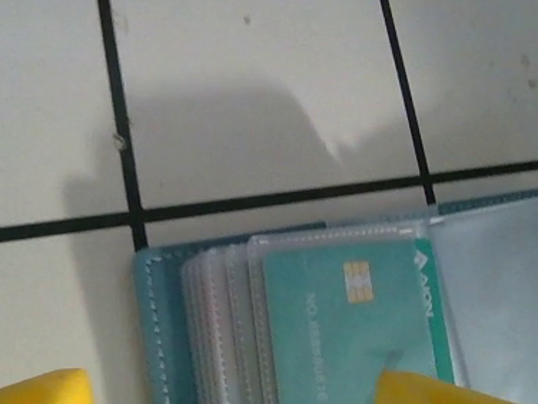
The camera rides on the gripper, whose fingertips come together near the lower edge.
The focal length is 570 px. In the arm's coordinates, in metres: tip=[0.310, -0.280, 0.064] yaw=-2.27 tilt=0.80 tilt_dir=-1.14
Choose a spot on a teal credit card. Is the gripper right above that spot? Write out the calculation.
Teal credit card: pixel (355, 310)
Spot straight below the gripper: (152, 378)
Gap right in the image ≈ 0.054 m
Gap up in the image ≈ 0.017 m
Image right, in the arm's axes = (cos(yaw), sin(yaw)) = (cos(-2.27), sin(-2.27)) = (-0.644, -0.765)
Image up, in the arm's axes = (-sin(yaw), cos(yaw)) = (0.765, -0.644)
Move = gap right × image right + gap up × image up = 0.054 × (-0.644, -0.765) + 0.017 × (0.765, -0.644) = (-0.022, -0.052) m
New position = tip + move = (0.310, -0.280) + (-0.022, -0.052) = (0.288, -0.332) m
Distance to move = √((-0.022)² + (-0.052)²) = 0.056 m
Lined up (within 0.02 m)? 0.056 ≥ 0.02, so no
